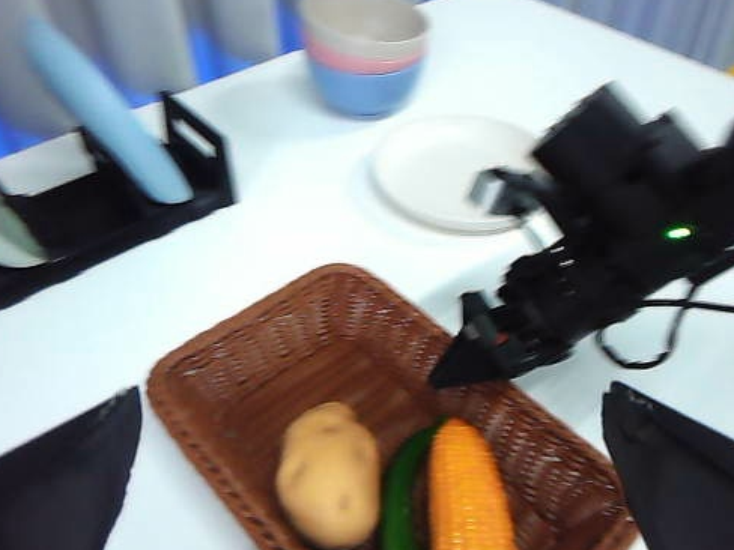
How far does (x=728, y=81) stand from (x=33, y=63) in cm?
88.6

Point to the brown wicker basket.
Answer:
[230,361]

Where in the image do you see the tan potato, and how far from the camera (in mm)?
[330, 474], 424 mm

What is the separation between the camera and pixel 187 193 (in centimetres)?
66.4

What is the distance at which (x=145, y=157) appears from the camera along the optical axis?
0.582 metres

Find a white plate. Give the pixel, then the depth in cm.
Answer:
(447,172), 76.7 cm

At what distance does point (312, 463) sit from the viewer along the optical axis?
42.7 cm

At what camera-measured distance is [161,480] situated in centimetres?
49.2

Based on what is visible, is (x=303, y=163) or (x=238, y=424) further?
(x=303, y=163)

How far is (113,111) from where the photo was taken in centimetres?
55.0

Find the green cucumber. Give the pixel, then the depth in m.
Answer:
(402, 541), 0.417 m

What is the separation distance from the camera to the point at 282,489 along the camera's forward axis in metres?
0.426

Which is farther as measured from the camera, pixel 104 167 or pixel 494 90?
pixel 494 90

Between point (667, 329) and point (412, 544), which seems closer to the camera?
point (412, 544)

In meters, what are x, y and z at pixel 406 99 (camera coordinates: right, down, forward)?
(0.049, -0.217, 0.843)

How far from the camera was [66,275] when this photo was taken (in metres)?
0.628

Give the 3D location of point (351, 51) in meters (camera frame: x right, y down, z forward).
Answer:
(-0.017, -0.245, 0.746)

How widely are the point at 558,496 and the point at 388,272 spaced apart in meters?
0.273

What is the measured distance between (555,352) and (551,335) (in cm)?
2.1

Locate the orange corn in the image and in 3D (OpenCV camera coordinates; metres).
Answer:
(473, 525), at (0.062, 0.147, 0.401)

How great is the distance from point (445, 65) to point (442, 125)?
0.186 metres

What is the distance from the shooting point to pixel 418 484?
47.1 centimetres
